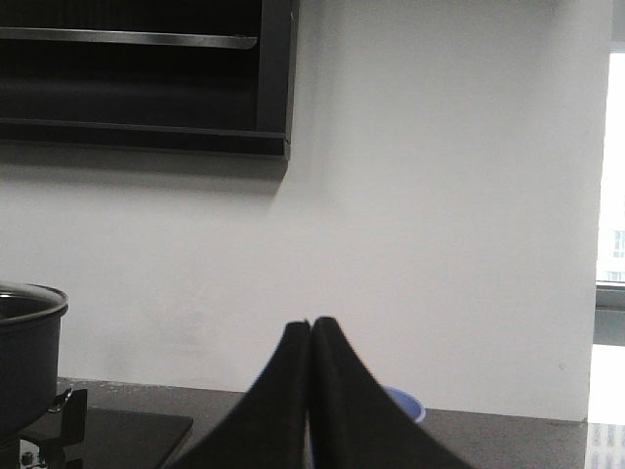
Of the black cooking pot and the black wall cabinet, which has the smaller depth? That would be the black cooking pot.
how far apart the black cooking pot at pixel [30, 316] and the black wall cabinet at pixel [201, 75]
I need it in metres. approx 0.358 metres
